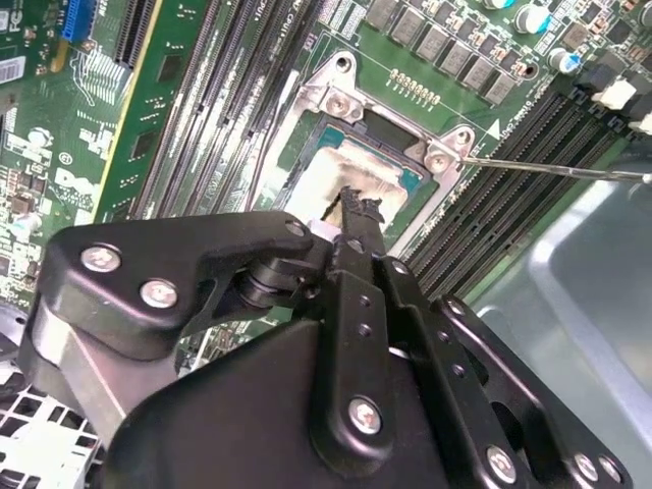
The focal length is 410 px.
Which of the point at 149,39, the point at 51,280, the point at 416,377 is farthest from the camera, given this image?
the point at 149,39

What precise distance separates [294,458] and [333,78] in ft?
0.421

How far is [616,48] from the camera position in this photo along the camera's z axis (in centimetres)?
14.4

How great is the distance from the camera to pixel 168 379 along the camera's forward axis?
2.61 inches

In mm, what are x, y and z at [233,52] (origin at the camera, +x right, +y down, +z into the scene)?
(-32, -68, 143)

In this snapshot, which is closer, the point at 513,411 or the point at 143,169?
the point at 513,411

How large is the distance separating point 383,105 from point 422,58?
0.021 meters

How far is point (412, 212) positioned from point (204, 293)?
0.363ft

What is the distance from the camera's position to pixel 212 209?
178 mm

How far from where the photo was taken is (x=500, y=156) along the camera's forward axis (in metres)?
0.165

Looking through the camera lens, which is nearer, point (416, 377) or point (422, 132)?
point (416, 377)

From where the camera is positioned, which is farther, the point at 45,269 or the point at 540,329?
the point at 540,329

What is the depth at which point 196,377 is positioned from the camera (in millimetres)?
63

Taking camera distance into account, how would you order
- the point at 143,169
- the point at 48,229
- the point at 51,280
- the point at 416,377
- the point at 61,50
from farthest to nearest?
the point at 48,229
the point at 143,169
the point at 61,50
the point at 416,377
the point at 51,280

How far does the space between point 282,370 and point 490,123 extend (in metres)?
0.133

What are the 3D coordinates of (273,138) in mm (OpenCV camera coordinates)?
(-20, -41, 160)

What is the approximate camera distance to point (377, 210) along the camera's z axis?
0.159m

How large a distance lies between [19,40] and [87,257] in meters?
0.088

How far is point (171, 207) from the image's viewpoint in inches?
6.94

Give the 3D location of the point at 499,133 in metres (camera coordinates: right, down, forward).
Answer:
(0.070, -0.043, 0.161)

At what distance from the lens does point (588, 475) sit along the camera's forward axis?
79 mm

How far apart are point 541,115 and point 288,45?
0.099 metres

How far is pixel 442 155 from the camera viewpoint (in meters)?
0.159
